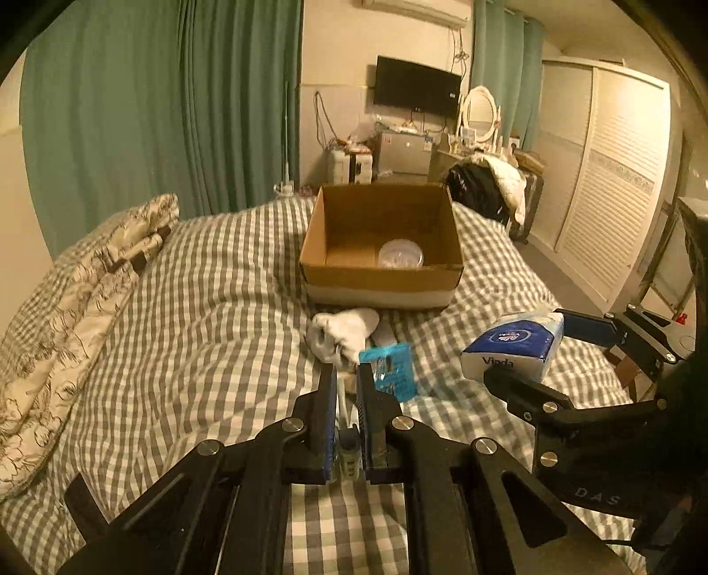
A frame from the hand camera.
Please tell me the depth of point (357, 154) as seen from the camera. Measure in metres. 1.57 metres
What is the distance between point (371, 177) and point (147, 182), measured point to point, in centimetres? 140 centimetres
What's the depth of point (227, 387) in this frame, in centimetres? 23 centimetres
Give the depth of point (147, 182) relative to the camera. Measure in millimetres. 1099 millimetres
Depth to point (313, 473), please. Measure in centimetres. 6 centimetres
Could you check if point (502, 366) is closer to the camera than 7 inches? yes
